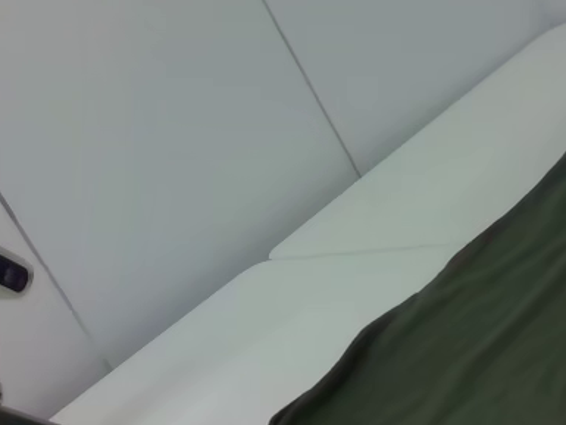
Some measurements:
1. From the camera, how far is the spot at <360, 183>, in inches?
43in
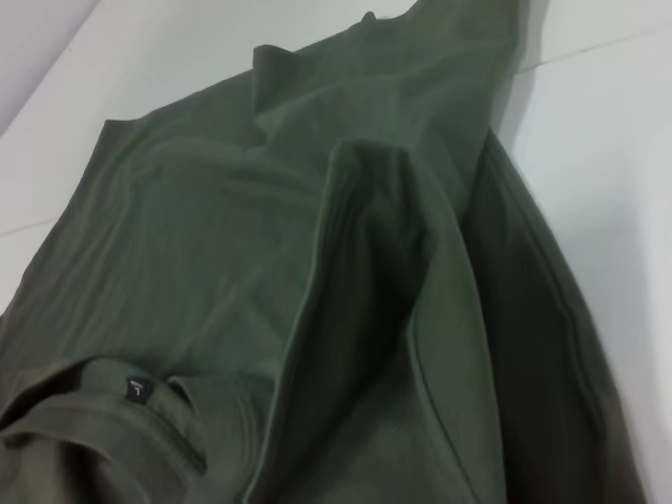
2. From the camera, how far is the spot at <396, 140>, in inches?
14in
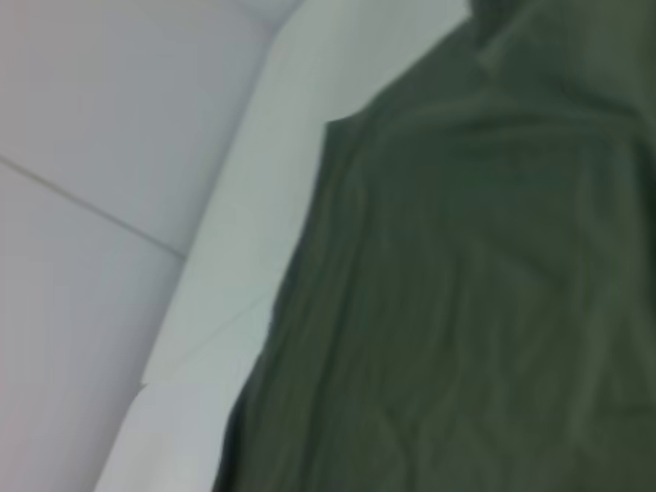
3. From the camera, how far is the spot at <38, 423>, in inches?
41in
